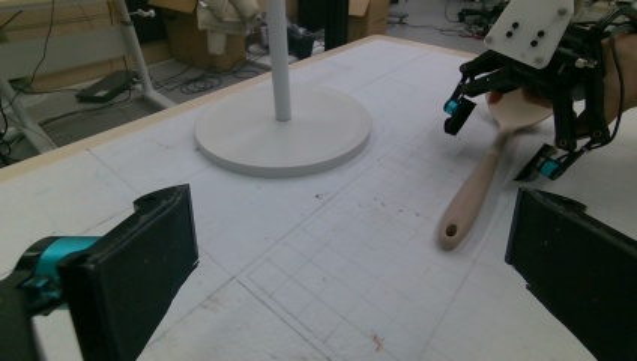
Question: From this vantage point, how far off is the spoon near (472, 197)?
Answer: 27.8 cm or so.

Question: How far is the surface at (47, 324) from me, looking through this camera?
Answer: That's 20.6 cm.

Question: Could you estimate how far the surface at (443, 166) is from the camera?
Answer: It's 34.1 cm away.

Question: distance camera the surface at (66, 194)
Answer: 30.4 cm, roughly.

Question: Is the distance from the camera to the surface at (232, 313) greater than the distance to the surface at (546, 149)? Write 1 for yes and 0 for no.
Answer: 0

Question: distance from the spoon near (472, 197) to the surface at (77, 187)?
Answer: Approximately 36.7 cm.

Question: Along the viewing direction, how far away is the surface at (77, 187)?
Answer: Approximately 31.4 cm.

